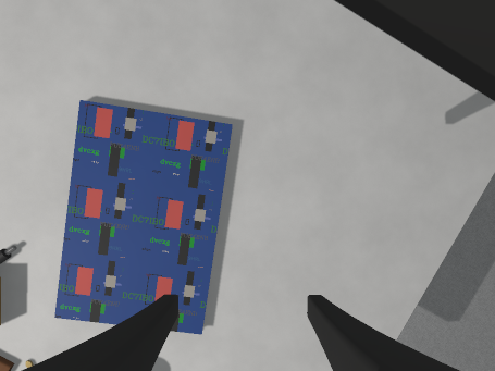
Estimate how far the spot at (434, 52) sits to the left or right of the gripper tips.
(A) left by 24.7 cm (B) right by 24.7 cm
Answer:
(B) right by 24.7 cm
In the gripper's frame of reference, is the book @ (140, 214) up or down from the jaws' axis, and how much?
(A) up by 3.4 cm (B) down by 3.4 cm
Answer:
(A) up by 3.4 cm
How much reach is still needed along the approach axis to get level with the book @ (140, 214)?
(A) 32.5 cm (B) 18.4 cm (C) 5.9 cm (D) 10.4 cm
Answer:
(B) 18.4 cm
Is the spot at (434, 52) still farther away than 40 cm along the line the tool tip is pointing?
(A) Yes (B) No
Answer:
(B) No
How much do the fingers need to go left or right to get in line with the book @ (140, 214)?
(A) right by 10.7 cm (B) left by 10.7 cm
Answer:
(B) left by 10.7 cm
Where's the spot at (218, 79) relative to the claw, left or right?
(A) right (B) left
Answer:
(B) left
